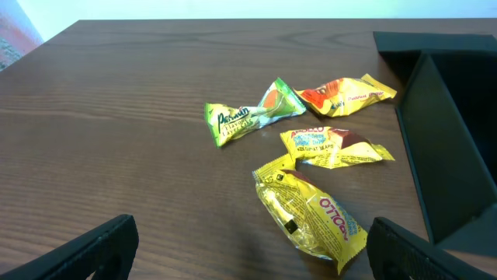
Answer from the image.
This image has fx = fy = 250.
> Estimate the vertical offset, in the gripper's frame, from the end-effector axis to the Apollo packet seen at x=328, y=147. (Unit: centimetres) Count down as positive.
5
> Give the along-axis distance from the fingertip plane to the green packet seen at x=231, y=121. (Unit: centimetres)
20
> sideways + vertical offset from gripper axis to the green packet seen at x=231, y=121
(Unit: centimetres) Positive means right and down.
-2, 4
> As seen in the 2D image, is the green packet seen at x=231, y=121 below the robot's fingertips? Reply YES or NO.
NO.
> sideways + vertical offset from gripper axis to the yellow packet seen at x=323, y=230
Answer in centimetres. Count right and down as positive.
6, 8
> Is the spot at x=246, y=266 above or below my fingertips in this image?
Below.
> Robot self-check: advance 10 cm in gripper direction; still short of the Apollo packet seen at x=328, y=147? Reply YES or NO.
YES.
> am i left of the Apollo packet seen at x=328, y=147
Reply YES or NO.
YES.
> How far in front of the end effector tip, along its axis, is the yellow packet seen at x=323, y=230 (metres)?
0.08
